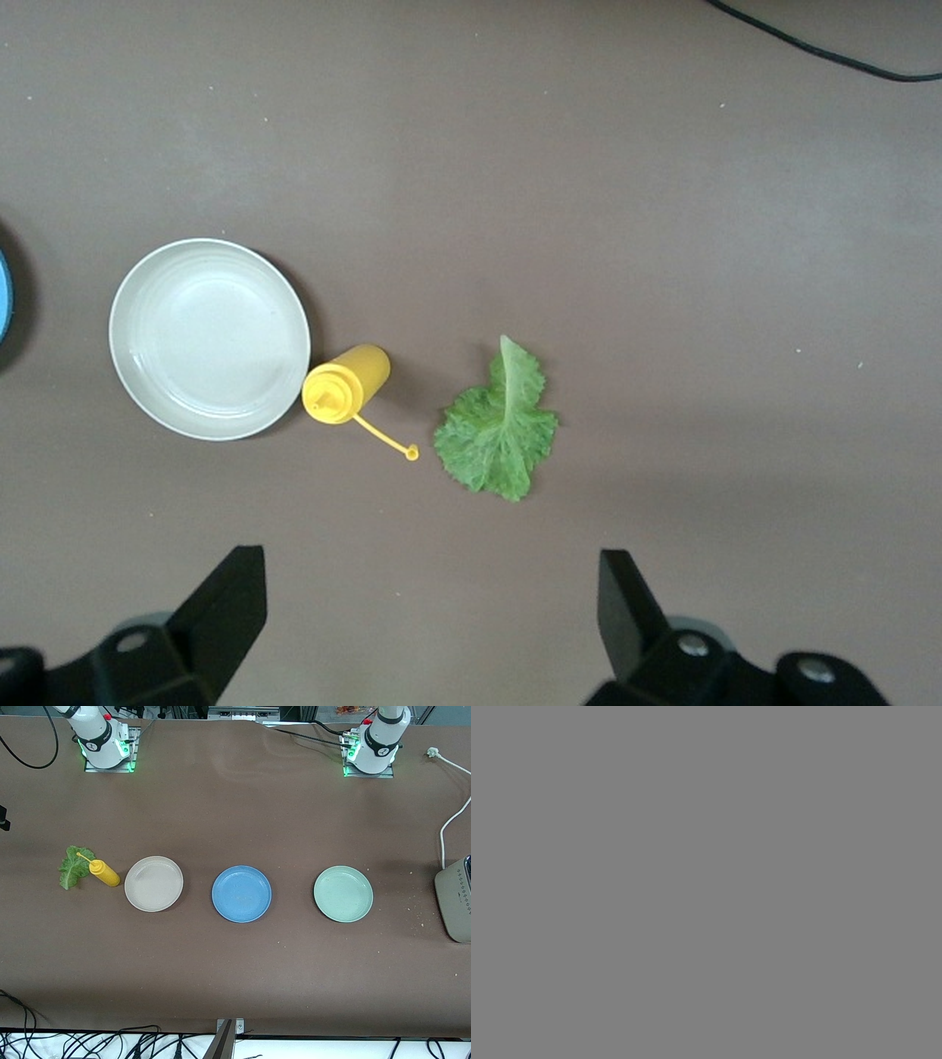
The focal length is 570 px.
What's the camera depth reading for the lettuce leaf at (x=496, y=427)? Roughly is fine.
Looks like 56 centimeters.
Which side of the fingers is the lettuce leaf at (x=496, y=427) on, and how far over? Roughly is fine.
It's 4 centimeters right.
